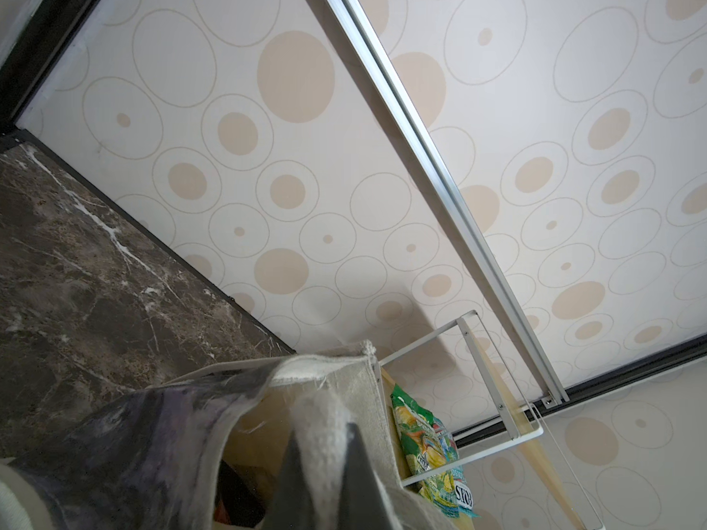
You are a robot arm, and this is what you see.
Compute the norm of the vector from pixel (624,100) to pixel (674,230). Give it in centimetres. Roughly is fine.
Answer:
about 30 centimetres
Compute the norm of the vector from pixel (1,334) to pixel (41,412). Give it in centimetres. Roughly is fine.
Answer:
about 8 centimetres
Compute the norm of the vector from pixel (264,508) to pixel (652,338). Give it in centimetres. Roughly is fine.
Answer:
about 99 centimetres
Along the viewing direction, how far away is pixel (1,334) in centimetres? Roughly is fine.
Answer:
about 27 centimetres
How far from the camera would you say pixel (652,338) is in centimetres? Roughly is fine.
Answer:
about 85 centimetres
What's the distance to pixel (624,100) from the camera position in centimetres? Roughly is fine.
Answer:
about 50 centimetres
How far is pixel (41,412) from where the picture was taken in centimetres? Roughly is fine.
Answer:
about 27 centimetres
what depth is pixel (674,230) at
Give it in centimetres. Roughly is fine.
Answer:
about 66 centimetres
